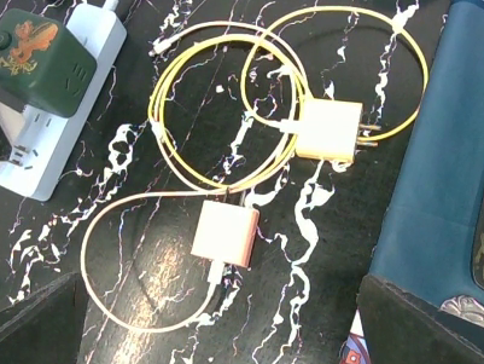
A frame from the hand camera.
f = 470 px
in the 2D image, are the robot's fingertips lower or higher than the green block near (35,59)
Lower.
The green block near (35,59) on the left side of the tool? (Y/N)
Y.
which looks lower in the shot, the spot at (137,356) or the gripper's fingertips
The spot at (137,356).
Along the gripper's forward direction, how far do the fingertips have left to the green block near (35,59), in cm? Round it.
Approximately 23 cm.
